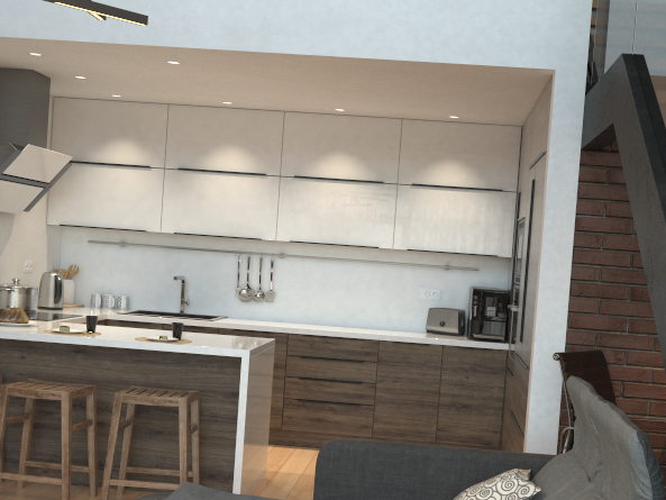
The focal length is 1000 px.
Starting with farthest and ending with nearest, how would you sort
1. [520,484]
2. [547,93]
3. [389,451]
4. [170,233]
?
1. [170,233]
2. [547,93]
3. [389,451]
4. [520,484]

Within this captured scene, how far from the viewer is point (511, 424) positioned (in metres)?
6.09

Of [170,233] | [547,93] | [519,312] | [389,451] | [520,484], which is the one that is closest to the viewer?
[520,484]

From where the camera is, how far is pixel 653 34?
3622mm

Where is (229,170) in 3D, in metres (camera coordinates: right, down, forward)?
(-0.75, -0.58, 7.37)

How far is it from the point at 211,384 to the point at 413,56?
207 centimetres

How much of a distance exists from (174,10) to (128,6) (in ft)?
0.80

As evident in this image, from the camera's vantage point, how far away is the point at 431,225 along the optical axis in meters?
7.20

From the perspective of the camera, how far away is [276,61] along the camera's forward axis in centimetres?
545

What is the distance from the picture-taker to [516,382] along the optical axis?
600 cm

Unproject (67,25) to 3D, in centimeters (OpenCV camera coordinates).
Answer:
(-139, -117, 536)

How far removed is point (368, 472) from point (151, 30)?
107 inches

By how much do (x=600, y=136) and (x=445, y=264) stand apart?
306 cm

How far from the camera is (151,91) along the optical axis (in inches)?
272

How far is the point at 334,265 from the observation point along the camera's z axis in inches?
299

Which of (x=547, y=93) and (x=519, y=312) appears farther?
(x=519, y=312)

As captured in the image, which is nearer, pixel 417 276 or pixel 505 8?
pixel 505 8

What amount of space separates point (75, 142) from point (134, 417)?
282 centimetres

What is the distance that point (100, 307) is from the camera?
7715 mm

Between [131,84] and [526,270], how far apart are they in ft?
9.40

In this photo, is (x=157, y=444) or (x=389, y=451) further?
(x=157, y=444)

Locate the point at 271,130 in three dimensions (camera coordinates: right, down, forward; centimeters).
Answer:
(-45, -87, 734)

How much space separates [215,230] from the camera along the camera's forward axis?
24.2 ft
